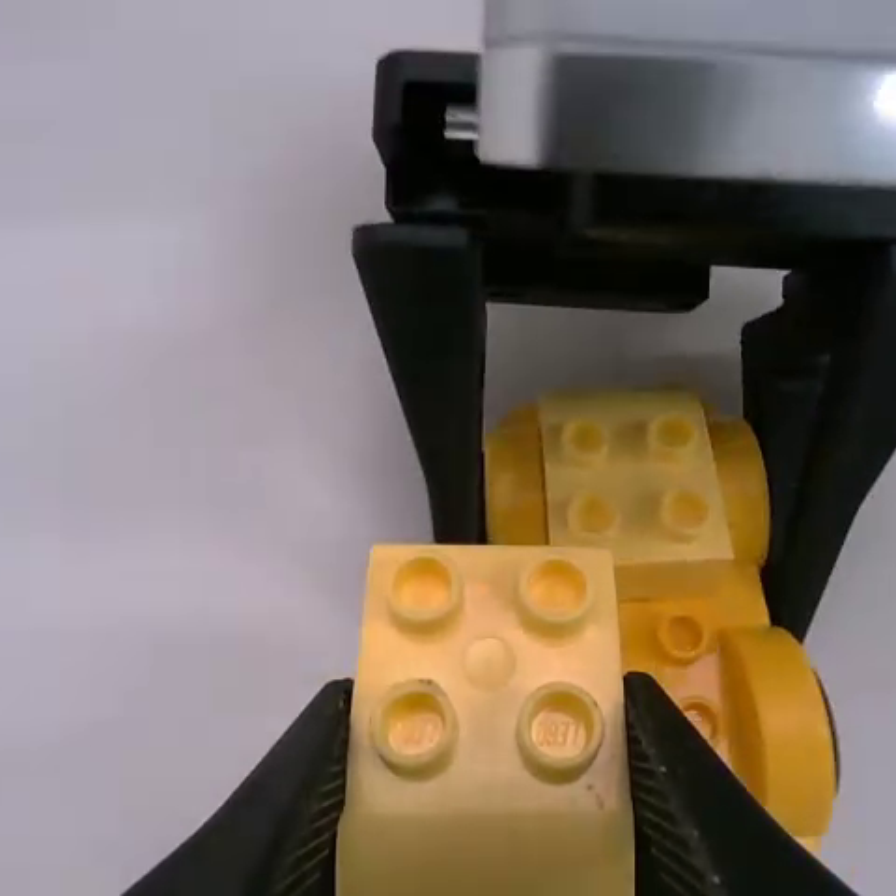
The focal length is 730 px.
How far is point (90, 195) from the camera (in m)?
0.252
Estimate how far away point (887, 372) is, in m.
0.121
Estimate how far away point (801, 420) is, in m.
0.156
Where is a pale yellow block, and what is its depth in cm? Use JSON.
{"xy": [488, 822], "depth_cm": 7.6}
